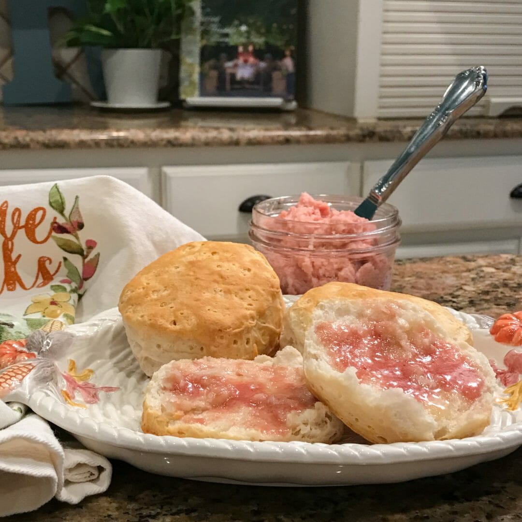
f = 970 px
The z-distance from the camera to the whole biscuit seen at 203,305 is 45 cm.
In the depth comparison of the glass jar and the surface at 164,398, the closer one is the surface at 164,398.
The biscuit with pink spread seen at 237,401 has a depth from the camera of 39 cm.
The distance of the biscuit with pink spread seen at 237,401 from the glass jar seen at 326,244 is about 17 cm.
The range from the camera to the surface at 275,252 is 55 cm.
In camera coordinates, the surface at 345,260 has a depth of 54 cm.
The estimated depth of the surface at 154,276 from the camera is 47 cm.
The Euclidean distance from the surface at 345,260 to the whole biscuit seen at 203,305 measures 12 cm.
